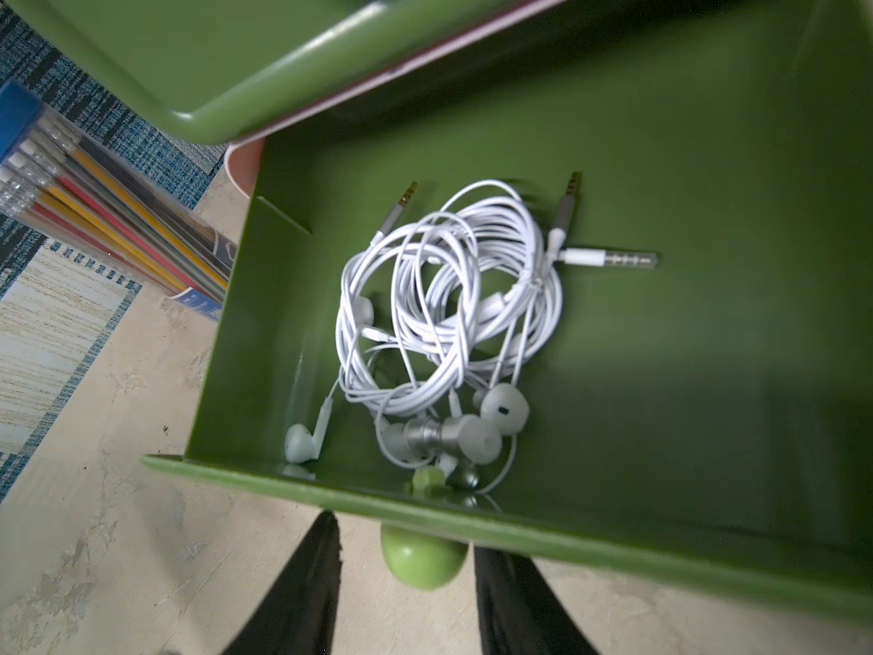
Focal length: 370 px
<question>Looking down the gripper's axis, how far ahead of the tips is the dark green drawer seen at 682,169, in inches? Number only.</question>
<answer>2.5</answer>
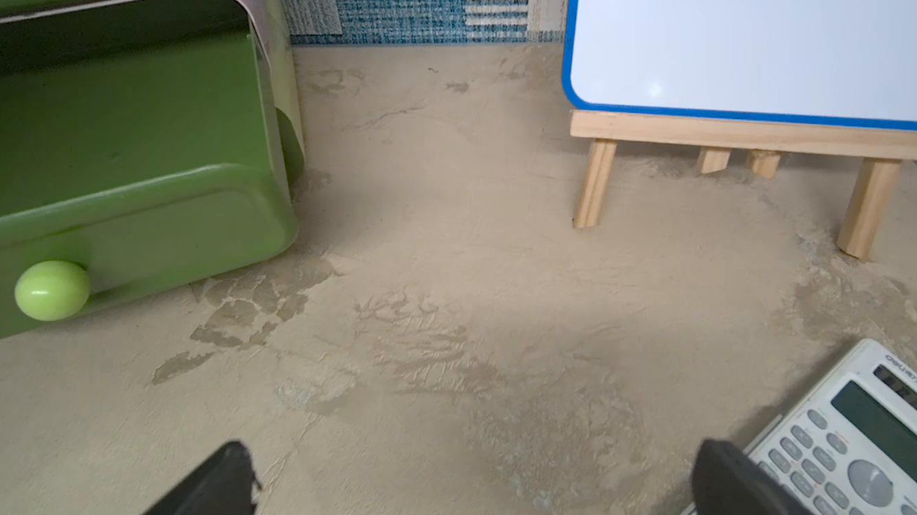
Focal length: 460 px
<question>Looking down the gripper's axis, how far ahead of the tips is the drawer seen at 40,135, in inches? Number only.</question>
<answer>7.8</answer>
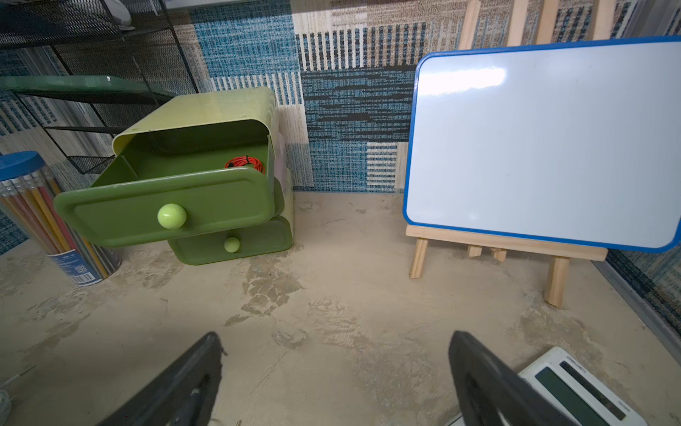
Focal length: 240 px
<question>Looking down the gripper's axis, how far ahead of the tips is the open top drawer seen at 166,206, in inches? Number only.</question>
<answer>6.1</answer>
